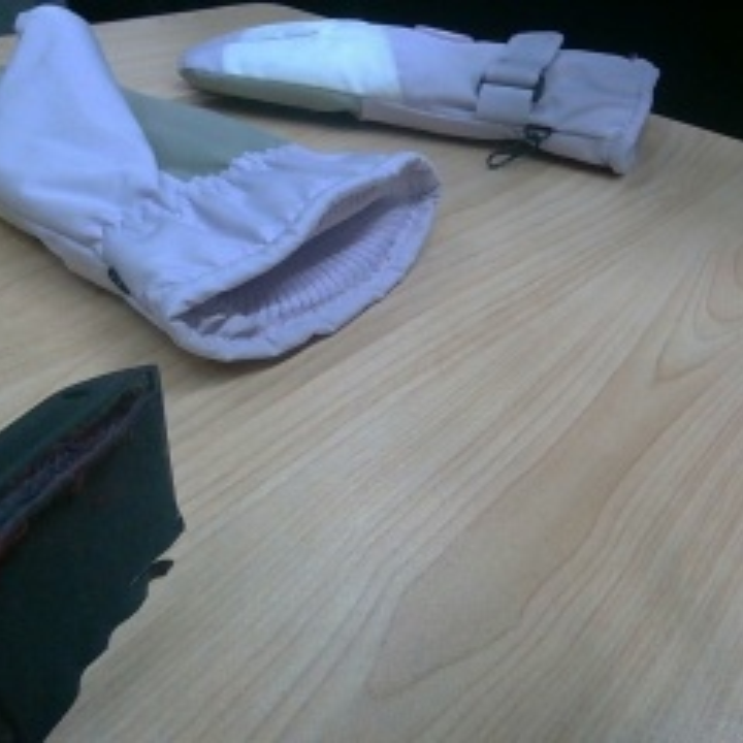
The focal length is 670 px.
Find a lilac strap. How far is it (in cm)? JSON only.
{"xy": [512, 75], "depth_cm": 32.1}
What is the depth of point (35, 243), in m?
0.241
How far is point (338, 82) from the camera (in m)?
0.332
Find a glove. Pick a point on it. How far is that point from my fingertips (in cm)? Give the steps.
Where the fingertips would meet: pixel (491, 416), depth ≈ 11.4 cm
Glove: pixel (422, 78), depth ≈ 32.9 cm
Ahead = object depth − fingertip depth = 32.9 − 11.4 = 21.5 cm
Right of the fingertips ≈ -1.5 cm
Down from the fingertips ≈ -15.1 cm
Distance = √(ahead² + right² + down²) = √(21.5² + (-1.5)² + (-15.1)²) = 26.3 cm
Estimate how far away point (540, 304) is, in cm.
23.6
